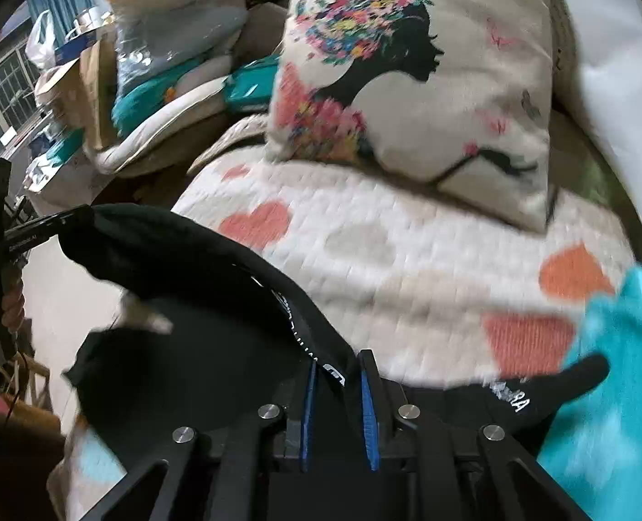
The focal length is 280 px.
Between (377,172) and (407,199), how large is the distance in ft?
0.176

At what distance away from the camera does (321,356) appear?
4.86 inches

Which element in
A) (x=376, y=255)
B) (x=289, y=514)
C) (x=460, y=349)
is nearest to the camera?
(x=289, y=514)

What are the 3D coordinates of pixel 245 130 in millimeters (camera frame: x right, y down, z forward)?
(-129, -223, 430)

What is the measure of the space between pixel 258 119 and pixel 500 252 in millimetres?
409

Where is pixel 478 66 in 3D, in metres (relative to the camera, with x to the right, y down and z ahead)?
(0.143, -0.187, 0.184)

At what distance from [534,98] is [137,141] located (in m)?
0.664

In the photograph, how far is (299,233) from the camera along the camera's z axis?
0.981 feet

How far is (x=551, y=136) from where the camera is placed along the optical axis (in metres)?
0.254

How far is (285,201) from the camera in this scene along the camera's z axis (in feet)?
1.083

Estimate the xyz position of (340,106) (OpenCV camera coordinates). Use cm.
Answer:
(1.9, -16.6, 26.8)

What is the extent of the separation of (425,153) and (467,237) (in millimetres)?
92

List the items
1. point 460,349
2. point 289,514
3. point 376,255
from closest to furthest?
point 289,514, point 460,349, point 376,255

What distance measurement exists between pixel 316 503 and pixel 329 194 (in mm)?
296

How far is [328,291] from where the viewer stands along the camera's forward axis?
24.8 cm

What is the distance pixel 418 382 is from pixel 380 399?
0.461 ft

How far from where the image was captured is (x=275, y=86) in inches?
12.69

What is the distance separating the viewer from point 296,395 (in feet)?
0.260

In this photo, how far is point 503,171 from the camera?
8.38 inches

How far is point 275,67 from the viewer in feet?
1.374

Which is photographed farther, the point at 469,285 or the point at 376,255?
the point at 376,255

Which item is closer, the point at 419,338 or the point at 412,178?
the point at 419,338

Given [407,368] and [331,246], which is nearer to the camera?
[407,368]
